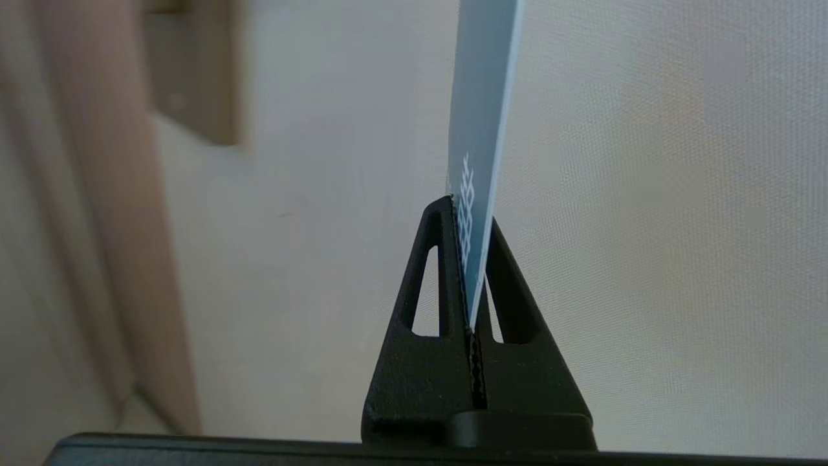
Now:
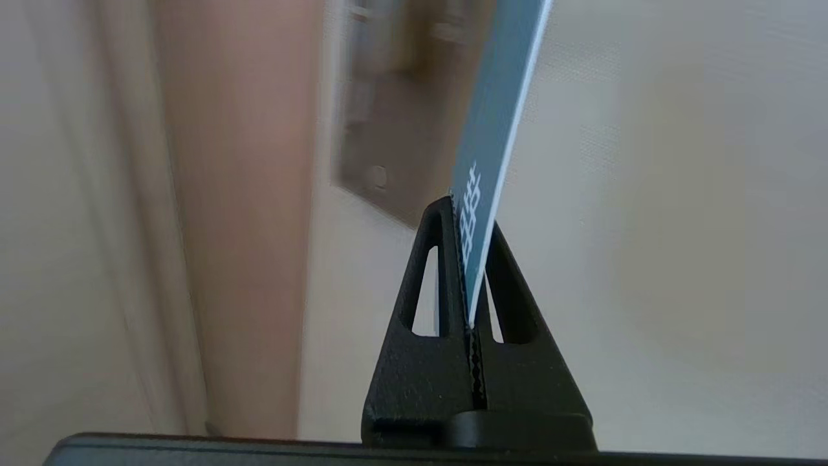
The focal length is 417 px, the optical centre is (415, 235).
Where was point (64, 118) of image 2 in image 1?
out of view
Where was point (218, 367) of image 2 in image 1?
[137, 328]
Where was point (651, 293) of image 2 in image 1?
[310, 158]
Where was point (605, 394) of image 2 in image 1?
[316, 245]
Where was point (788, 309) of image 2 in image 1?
[362, 152]
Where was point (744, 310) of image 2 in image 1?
[348, 159]
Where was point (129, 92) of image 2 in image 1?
out of view
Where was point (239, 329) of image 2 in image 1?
[145, 284]
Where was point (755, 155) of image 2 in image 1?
[317, 48]
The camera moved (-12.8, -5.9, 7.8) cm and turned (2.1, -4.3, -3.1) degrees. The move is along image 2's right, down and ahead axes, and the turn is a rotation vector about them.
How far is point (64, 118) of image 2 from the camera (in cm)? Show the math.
In image 1: out of view, so can't triangulate
Depth by eye ≈ 39.4 cm
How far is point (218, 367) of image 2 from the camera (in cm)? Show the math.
In image 1: (137, 328)
Lens distortion: small
With the camera's turn undone = (137, 328) rotated by (-2.1, 4.3, 3.1) degrees = (173, 326)
Parallax in x = 173 - 218 = -45 px
Pixels from centre = 173 - 415 = -242 px
Depth = (focal length · move right - pixels from centre · move ahead) / parallax = (417 · (-12.8) - (-242) · 7.8) / (-45) = (-5337.6 - (-1887.6)) / (-45) = -3450 / (-45) = 76.7 cm
